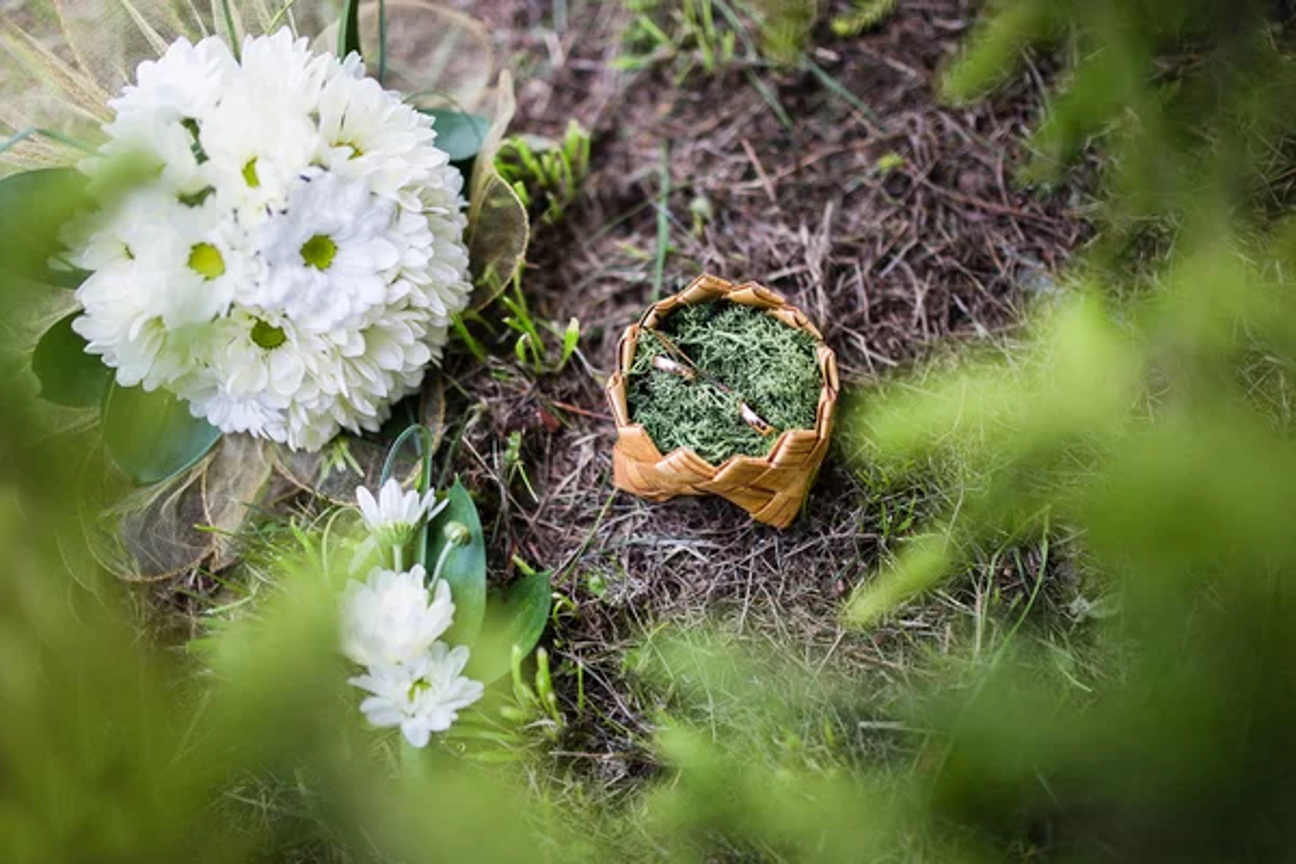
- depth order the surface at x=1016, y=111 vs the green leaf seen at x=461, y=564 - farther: The surface at x=1016, y=111.
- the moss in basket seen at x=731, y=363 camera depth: 692 millimetres.
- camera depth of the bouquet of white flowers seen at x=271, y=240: 619 millimetres.
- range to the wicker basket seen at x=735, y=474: 650 millimetres.
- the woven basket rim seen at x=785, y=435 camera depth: 648 millimetres.
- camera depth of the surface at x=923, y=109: 820 millimetres.
